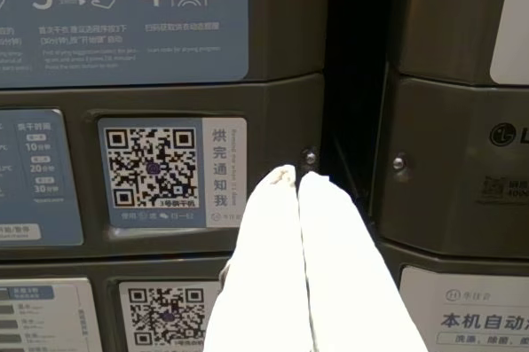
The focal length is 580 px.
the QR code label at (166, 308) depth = 48 centimeters
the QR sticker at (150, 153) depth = 40 centimeters
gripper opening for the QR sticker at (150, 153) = 6 centimeters
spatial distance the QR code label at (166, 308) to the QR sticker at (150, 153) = 14 centimeters
